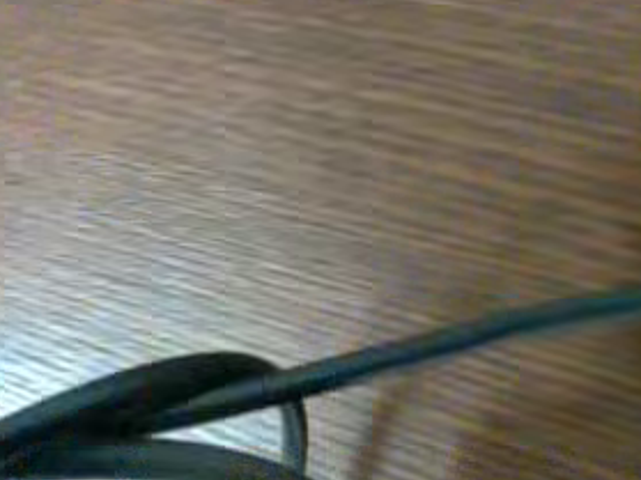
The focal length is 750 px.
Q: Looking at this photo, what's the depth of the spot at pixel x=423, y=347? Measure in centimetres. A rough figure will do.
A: Roughly 10 centimetres.
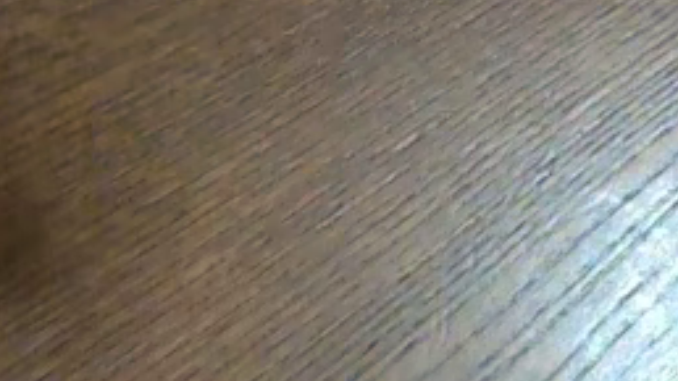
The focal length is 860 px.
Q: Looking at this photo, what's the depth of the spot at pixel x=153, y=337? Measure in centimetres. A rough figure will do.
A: Roughly 13 centimetres.
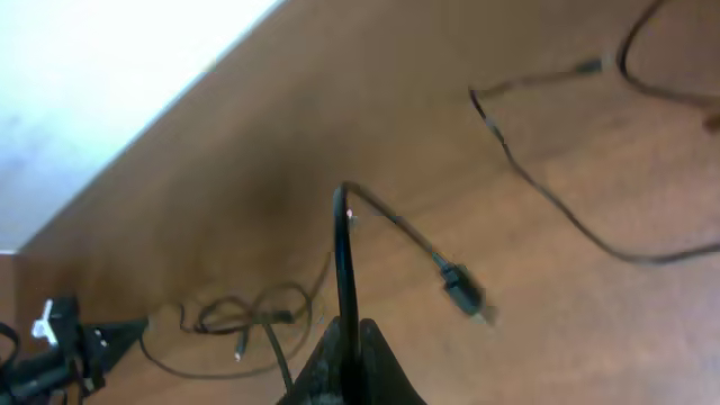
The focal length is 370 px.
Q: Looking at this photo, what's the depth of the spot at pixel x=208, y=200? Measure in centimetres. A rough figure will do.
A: Roughly 58 centimetres.
